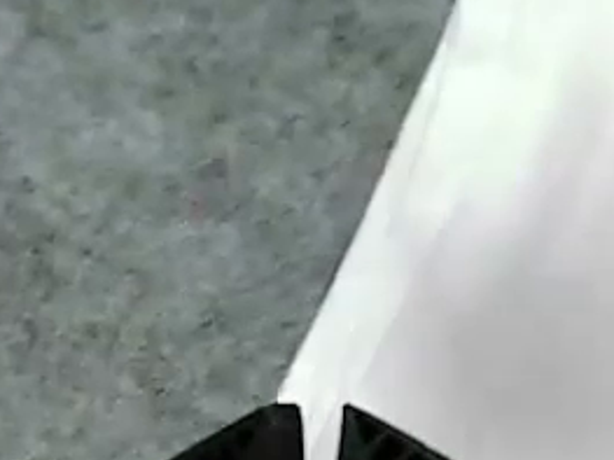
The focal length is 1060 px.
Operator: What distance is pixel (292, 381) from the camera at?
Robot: approximately 0.153 m
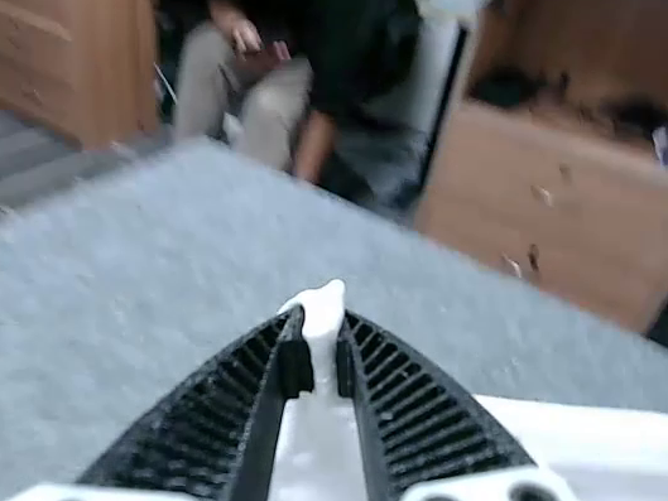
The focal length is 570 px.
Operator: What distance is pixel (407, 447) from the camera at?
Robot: approximately 0.088 m
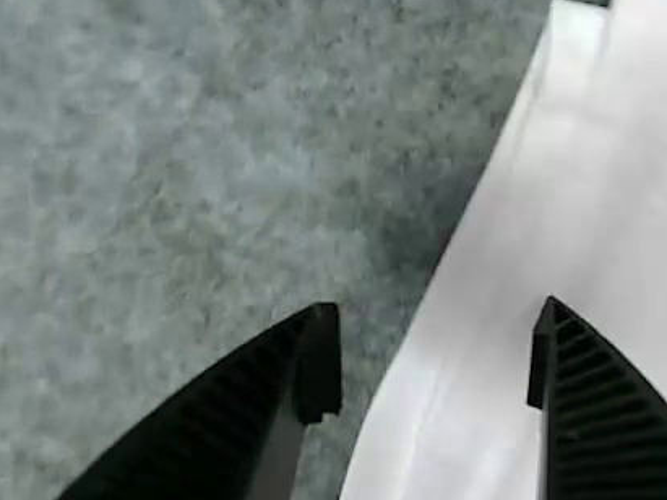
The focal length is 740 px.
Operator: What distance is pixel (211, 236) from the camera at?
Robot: approximately 0.134 m
